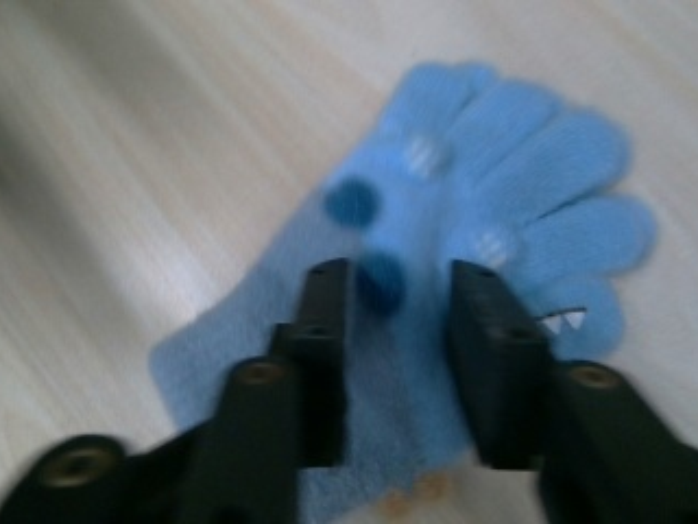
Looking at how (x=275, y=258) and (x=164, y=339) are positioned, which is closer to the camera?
(x=275, y=258)

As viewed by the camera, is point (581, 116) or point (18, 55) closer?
point (581, 116)

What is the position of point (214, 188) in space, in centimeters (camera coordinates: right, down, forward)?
(-4.2, -2.3, 15.0)

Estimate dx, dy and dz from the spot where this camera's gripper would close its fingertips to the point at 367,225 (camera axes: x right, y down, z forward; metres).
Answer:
(-0.005, -0.015, 0.001)

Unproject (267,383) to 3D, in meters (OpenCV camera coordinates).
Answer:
(-0.011, 0.017, 0.066)

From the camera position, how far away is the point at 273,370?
68 millimetres

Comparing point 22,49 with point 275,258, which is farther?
point 22,49

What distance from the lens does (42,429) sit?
0.148m

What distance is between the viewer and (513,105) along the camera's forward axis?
0.439ft

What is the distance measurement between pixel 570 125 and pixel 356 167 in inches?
2.47

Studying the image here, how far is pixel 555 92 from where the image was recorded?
0.138m

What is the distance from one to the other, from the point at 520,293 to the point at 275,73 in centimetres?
10.2

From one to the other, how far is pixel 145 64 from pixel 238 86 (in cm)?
3.5

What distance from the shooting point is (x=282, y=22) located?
0.509 ft

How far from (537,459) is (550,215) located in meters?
0.074

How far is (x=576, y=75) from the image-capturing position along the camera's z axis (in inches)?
5.46

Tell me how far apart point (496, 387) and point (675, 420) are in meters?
0.084

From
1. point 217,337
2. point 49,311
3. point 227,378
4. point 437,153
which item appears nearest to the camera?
point 227,378

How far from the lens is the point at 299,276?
0.107 metres

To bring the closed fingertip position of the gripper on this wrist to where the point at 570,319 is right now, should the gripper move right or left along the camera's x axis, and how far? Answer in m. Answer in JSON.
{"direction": "right", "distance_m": 0.048}

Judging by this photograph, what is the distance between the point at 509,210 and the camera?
0.418ft

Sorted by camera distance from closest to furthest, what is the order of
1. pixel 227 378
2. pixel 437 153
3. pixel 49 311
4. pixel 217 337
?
pixel 227 378 → pixel 217 337 → pixel 437 153 → pixel 49 311

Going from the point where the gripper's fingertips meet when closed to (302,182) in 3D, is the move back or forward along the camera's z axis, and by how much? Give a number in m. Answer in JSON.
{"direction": "forward", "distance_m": 0.034}

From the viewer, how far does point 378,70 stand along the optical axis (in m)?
0.148

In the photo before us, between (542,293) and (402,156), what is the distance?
0.171 ft

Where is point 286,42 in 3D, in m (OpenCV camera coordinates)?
(-0.020, -0.071, 0.154)

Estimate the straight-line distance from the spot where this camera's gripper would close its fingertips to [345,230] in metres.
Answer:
0.017
